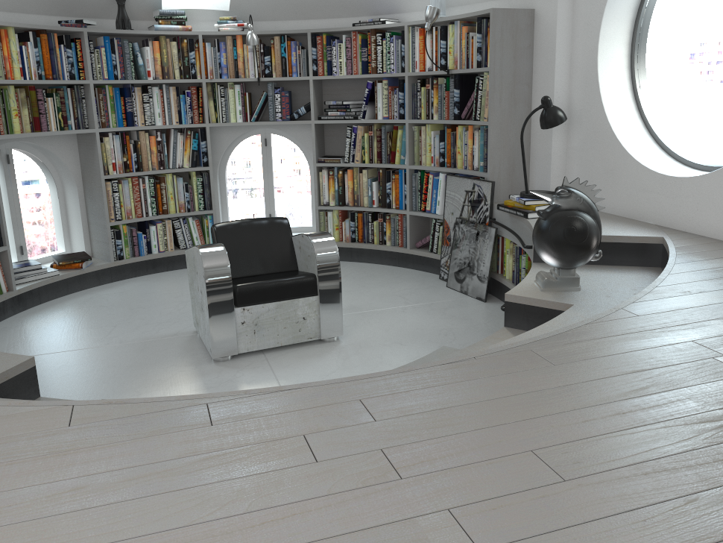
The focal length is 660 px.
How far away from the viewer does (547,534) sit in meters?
1.24

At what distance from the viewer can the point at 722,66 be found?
93.7 ft

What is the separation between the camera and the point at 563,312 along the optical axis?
2973 mm

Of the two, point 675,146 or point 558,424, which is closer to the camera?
point 558,424

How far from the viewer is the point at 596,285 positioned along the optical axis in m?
3.36

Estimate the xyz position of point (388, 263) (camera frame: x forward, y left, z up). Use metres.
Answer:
(5.92, -0.24, 0.07)

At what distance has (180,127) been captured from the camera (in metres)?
5.71

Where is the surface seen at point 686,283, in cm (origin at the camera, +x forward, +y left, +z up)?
(275, -135, -5)

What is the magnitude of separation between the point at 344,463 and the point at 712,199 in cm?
291

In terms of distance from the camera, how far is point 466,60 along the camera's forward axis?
4887 millimetres

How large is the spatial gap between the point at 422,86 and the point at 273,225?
1.95 m

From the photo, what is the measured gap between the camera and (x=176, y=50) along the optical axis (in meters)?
5.58

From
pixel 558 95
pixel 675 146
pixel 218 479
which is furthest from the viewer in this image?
pixel 675 146

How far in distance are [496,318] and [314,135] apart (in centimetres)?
246

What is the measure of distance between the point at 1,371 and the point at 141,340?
5.76 feet

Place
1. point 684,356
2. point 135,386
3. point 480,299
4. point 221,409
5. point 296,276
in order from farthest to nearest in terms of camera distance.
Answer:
point 480,299
point 296,276
point 135,386
point 684,356
point 221,409

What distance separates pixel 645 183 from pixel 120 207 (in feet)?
13.4

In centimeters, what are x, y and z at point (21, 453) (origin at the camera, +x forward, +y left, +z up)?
(158, 80, -43)

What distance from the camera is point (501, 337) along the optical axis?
10.4 ft

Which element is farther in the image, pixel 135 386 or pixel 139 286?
pixel 139 286

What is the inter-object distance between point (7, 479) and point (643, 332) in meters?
1.90

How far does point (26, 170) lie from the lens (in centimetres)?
2335

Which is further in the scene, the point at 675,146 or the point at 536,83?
the point at 675,146
